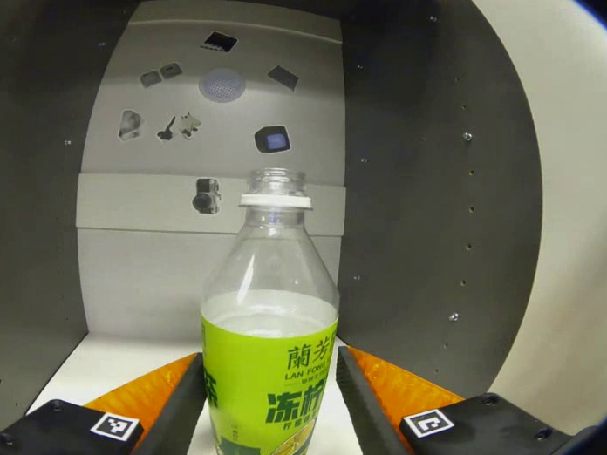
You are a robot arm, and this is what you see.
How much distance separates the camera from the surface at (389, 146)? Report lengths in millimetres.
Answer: about 278 mm
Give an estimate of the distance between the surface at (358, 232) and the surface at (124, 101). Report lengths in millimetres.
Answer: about 357 mm
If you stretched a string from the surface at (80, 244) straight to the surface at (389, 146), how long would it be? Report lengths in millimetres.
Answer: about 386 mm
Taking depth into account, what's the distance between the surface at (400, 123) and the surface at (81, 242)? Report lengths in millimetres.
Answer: about 400 mm
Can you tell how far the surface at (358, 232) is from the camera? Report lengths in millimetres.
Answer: about 336 mm
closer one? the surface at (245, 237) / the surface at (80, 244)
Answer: the surface at (245, 237)
